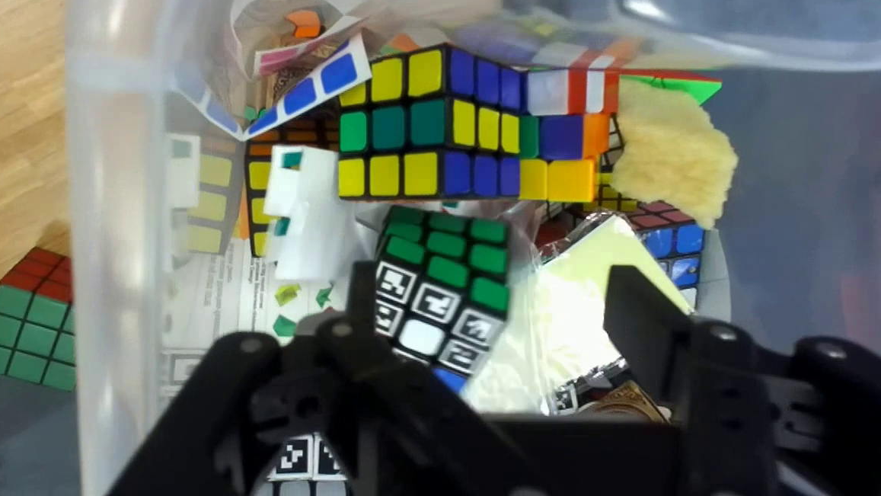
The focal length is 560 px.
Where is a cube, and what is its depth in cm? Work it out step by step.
Position in the image: (26, 342)
Edge pixels: (22, 379), (52, 252)
Apparent size = √((52 − 22)² + (379 − 252)²) = 130 px
Real size ≈ 7.5 cm
Depth = focal length × real size / apparent size = 560 × 7.5 / 130 = 32.3 cm
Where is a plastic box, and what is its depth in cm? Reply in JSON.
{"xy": [825, 273], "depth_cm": 27.3}
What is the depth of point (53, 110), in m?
0.327
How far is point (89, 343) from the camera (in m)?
0.088
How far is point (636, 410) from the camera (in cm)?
28.2
